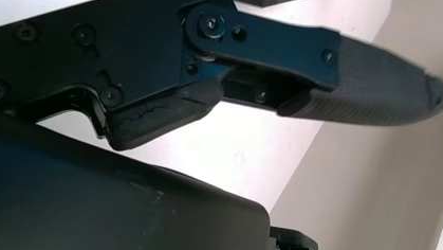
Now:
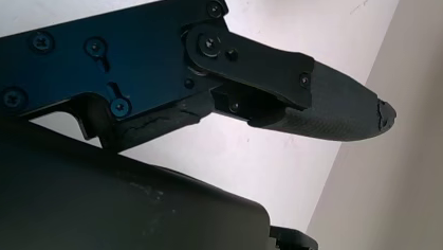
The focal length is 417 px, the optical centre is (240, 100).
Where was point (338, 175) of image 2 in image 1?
[290, 208]
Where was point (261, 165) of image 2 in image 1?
[206, 172]
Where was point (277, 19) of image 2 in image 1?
hidden
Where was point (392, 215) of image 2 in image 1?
out of view
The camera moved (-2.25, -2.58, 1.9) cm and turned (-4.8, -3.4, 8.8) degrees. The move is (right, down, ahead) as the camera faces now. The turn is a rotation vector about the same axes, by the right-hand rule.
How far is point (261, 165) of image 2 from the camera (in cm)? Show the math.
Same point in image 1: (206, 172)
Lens distortion: small
Corrected for the turn = (206, 172) rotated by (4.8, 3.4, -8.8) degrees = (240, 139)
Disparity in y = 139 - 165 = -26 px
Pixels from centre = 139 - 100 = 39 px
Depth = (focal length * move down - pixels from centre * move ahead) / disparity = (417 * (-2.58) - 39 * 1.9) / (-26) = (-1075.86 - 74.1) / (-26) = -1149.96 / (-26) = 44.2 cm
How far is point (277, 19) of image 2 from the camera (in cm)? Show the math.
Same point in image 1: hidden, so can't triangulate
Depth by eye: about 37.8 cm
